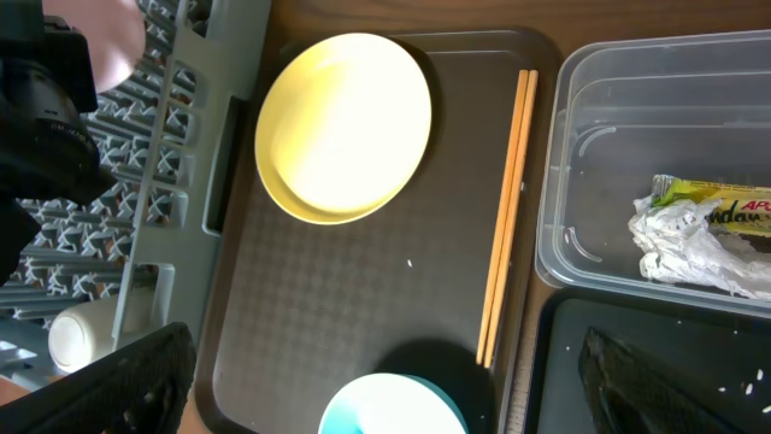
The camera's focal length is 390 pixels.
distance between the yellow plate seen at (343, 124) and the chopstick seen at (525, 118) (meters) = 0.169
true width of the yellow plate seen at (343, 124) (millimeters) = 185
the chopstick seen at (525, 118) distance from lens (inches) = 12.4
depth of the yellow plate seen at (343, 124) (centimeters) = 38.4
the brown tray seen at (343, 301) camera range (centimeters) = 35.8
